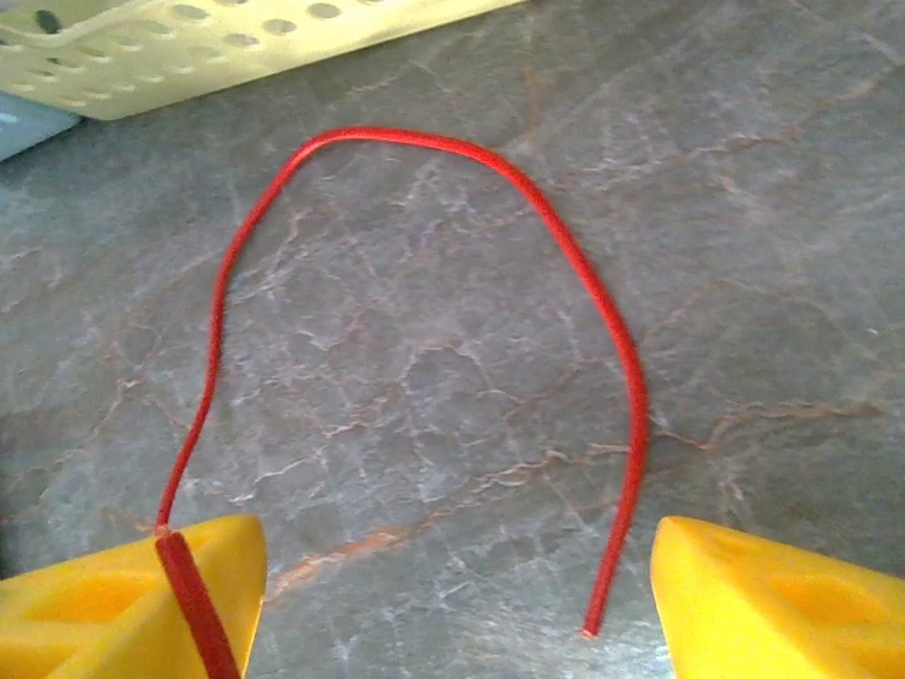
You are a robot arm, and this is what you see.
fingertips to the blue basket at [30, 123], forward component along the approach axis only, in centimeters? 16.1 centimeters
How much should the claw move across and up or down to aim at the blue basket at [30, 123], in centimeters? Left: 16.8 centimeters, up: 5.3 centimeters
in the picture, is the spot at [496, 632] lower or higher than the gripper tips Lower
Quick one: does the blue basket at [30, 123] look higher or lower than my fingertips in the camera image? Higher
